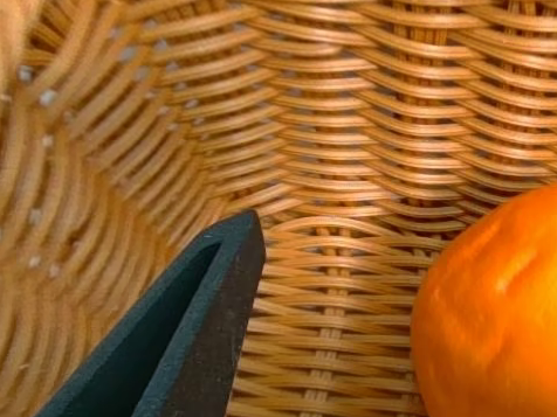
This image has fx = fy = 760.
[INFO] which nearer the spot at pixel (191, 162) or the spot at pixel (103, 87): The spot at pixel (103, 87)
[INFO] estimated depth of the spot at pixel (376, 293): 0.207 m
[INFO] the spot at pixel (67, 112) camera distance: 0.158 m
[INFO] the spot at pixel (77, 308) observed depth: 0.162 m
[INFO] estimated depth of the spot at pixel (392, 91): 0.182 m
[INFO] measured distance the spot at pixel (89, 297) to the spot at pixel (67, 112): 0.036 m
